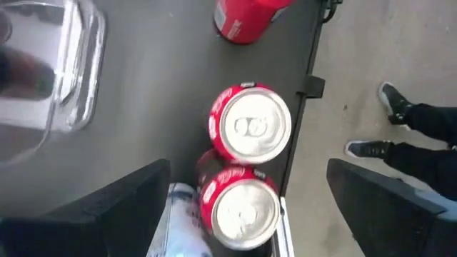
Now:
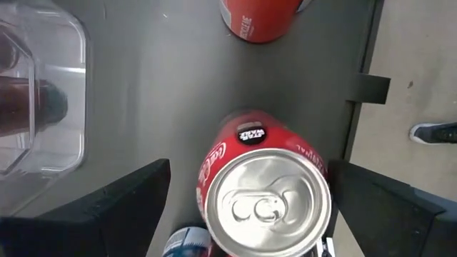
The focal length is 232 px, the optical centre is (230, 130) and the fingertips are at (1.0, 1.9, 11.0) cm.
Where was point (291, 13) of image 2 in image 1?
[268, 22]
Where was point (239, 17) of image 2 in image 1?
[232, 20]
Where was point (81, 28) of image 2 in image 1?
[103, 19]
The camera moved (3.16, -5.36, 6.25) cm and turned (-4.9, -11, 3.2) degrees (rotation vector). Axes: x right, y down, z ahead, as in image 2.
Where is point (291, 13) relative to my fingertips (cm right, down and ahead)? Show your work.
Match in image 1: (268, 22)
Lens distortion: small
With the camera's turn undone = (268, 22) rotated by (4.9, 11, -3.2) degrees = (311, -13)
Shift in y = -13 - 13 = -26 px
Pixels from centre = -13 - 130 = -143 px
Depth = (focal length * move down - pixels from centre * move ahead) / shift = (232 * (-5.36) - (-143) * 6.25) / (-26) = (-1243.52 - (-893.75)) / (-26) = -349.77 / (-26) = 13.5 cm
Right of the camera = (x - centre x) * depth / focal length = (291 - 230) * 13.5 / 232 = 3.5 cm
Down from the camera = (y - centre y) * depth / focal length = (13 - 130) * 13.5 / 232 = -6.8 cm
From the fingertips = (right, down, depth) - fingertips = (3.5, -6.8, 13.5) - (1.0, 1.9, 11.0) = (2.5, -8.7, 2.5) cm
Between the fingers? no
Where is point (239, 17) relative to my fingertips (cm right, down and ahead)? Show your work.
Match in image 1: (232, 20)
Lens distortion: small
With the camera's turn undone = (232, 20) rotated by (4.9, 11, -3.2) degrees = (271, -9)
Shift in x = 271 - 239 = 32 px
Pixels from centre = 271 - 230 = 41 px
Depth = (focal length * move right - pixels from centre * move ahead) / shift = (232 * 3.16 - 41 * 6.25) / 32 = (733.12 - 256.25) / 32 = 476.87 / 32 = 14.9 cm
Right of the camera = (x - centre x) * depth / focal length = (239 - 230) * 14.9 / 232 = 0.6 cm
Down from the camera = (y - centre y) * depth / focal length = (17 - 130) * 14.9 / 232 = -7.3 cm
From the fingertips = (right, down, depth) - fingertips = (0.6, -7.3, 14.9) - (1.0, 1.9, 11.0) = (-0.4, -9.2, 3.9) cm
Between the fingers? no
